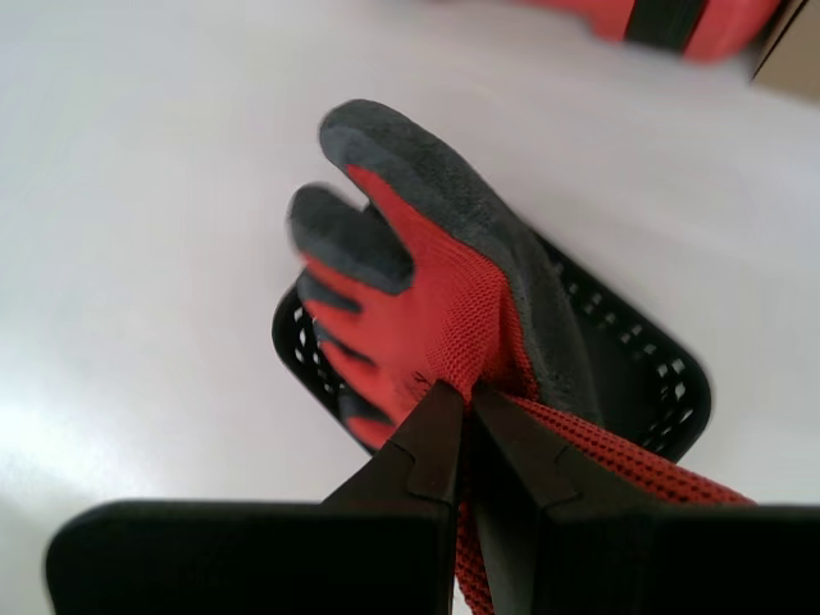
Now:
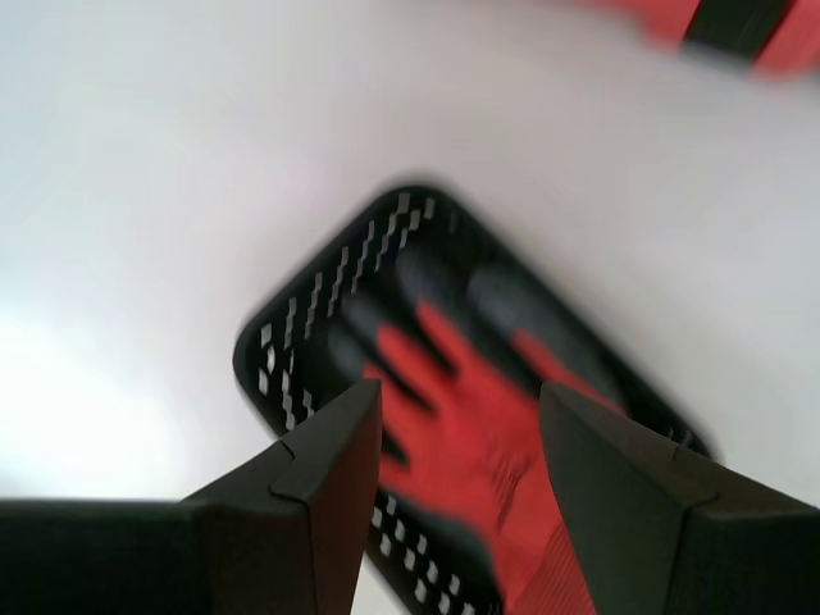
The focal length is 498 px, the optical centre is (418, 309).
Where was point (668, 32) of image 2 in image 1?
[612, 30]
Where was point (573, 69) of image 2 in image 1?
[534, 64]
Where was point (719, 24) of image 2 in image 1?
[654, 19]
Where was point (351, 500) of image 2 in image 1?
on the gripper
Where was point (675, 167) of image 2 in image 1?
[627, 144]
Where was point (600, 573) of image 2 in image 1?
on the gripper
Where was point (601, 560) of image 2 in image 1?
on the gripper
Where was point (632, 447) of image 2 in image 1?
on the gripper
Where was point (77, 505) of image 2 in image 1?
on the gripper
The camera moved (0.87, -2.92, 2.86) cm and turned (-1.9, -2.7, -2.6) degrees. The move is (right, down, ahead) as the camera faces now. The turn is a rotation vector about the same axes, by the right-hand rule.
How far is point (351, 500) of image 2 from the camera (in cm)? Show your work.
In image 1: it moves with the camera, so can't triangulate
Estimated depth: about 7.7 cm
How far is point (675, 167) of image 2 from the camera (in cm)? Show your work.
In image 1: (627, 144)
Lens distortion: small
Without the rotation = (627, 144) rotated by (1.9, 2.7, 2.6) degrees = (666, 132)
Disparity in y = 132 - 167 = -35 px
Pixels from centre = 132 - 309 = -177 px
Depth = (focal length * move down - pixels from centre * move ahead) / disparity = (498 * (-2.92) - (-177) * 2.86) / (-35) = (-1454.16 - (-506.22)) / (-35) = -947.94 / (-35) = 27.1 cm
